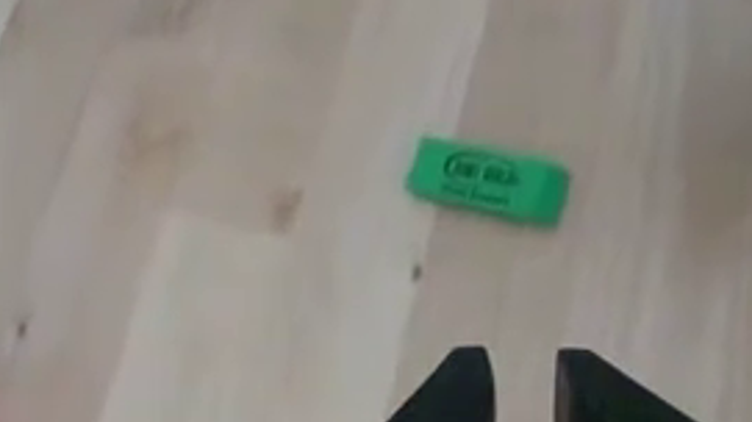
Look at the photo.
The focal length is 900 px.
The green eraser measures 22 mm across.
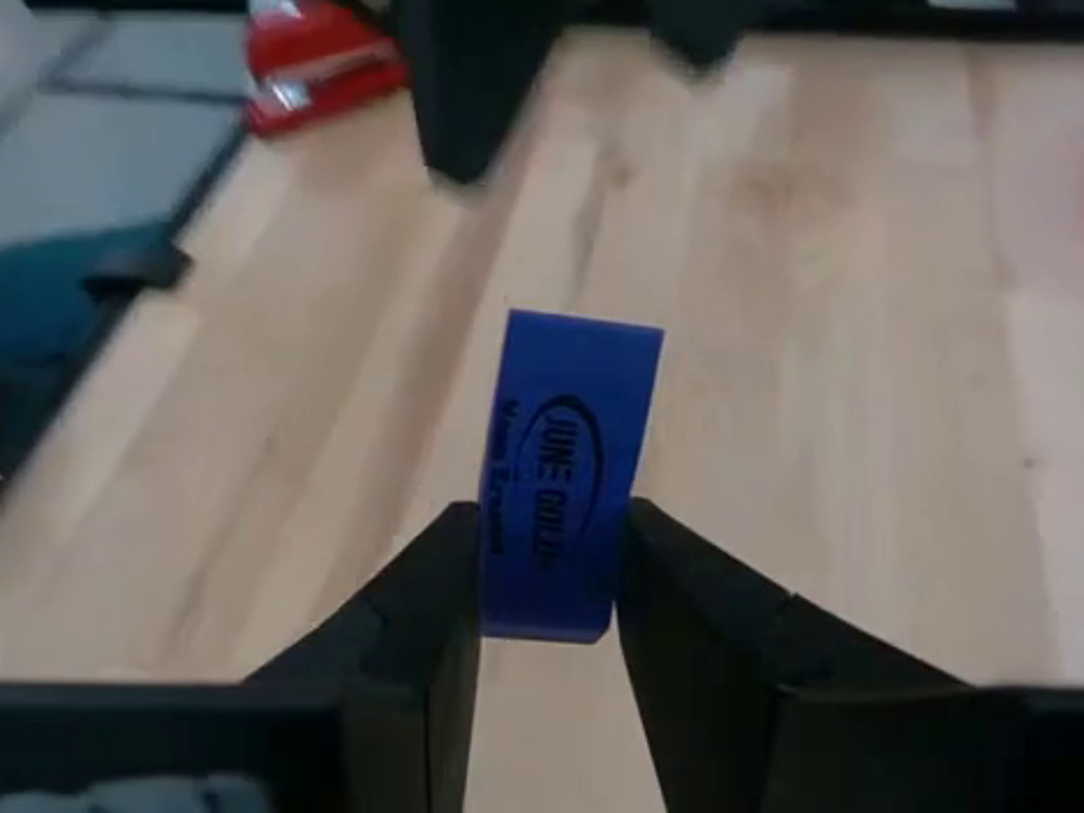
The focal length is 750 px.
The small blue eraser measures 20 mm across.
